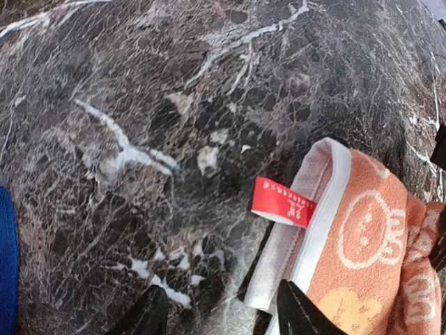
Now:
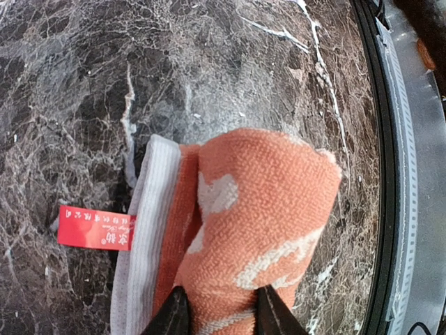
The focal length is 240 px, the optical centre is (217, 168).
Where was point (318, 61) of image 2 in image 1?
[439, 184]
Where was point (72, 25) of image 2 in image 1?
[313, 118]
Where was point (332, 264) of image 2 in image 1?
out of view
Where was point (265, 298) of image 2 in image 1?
on the gripper
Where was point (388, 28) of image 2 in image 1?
out of view
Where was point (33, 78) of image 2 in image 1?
[285, 159]
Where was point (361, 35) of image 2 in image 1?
out of view
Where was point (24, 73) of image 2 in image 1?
[277, 150]
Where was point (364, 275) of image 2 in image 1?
out of view
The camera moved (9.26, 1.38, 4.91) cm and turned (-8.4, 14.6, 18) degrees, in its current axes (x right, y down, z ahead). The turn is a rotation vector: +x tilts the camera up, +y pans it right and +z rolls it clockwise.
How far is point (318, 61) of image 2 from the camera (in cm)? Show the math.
In image 1: (439, 184)
Lens distortion: too large to triangulate
Depth by eye ≈ 18.8 cm
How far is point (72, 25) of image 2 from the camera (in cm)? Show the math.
In image 1: (313, 118)
Lens distortion: too large to triangulate
Depth by eye ≈ 10.3 cm
